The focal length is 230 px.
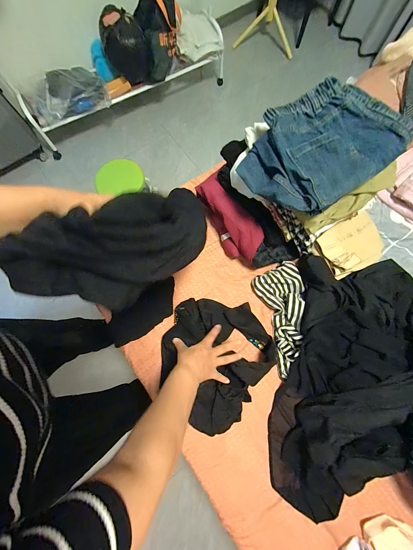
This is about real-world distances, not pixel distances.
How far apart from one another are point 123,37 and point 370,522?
217.2 centimetres

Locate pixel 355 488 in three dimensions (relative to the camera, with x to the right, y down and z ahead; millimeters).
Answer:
(368, 528, 567)

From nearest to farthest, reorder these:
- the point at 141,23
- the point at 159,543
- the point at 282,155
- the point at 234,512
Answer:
1. the point at 282,155
2. the point at 234,512
3. the point at 159,543
4. the point at 141,23

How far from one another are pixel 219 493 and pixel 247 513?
0.250ft

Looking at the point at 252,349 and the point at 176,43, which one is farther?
the point at 176,43

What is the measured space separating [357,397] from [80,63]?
6.966 ft

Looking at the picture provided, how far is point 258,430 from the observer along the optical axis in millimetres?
606

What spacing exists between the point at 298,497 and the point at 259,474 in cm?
11.3

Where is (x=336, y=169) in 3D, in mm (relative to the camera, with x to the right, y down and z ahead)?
(283, -229, 500)

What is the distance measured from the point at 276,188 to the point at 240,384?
48.8 centimetres

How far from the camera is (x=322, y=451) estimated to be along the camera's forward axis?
54.1 cm

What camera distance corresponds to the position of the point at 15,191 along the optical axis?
0.294 m

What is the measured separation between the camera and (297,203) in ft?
1.665

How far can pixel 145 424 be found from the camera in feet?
1.129

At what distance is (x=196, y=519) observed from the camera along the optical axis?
983mm

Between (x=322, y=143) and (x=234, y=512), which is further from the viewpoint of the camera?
(x=234, y=512)

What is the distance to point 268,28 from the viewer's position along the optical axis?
1635 millimetres

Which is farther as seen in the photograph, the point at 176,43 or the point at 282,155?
the point at 176,43

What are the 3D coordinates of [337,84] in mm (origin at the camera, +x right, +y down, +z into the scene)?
(288, -420, 508)

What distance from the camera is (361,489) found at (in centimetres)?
57.0

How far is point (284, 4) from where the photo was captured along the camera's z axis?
1.527m

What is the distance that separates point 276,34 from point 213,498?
2609mm

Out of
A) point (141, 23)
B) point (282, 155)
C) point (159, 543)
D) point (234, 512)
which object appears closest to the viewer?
point (282, 155)
